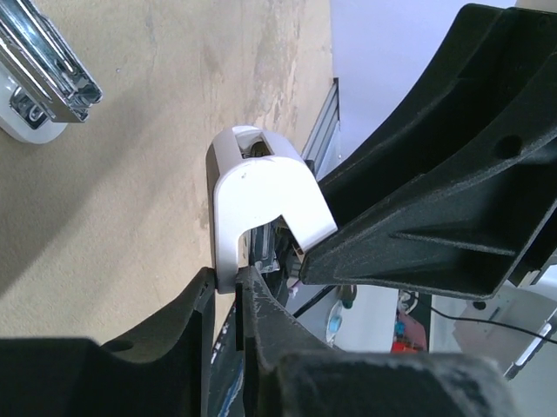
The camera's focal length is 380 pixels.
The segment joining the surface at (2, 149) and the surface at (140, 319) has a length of 12.1 cm.
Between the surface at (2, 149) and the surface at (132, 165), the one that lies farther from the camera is the surface at (132, 165).
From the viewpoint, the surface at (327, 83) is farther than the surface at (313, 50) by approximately 9.7 cm.
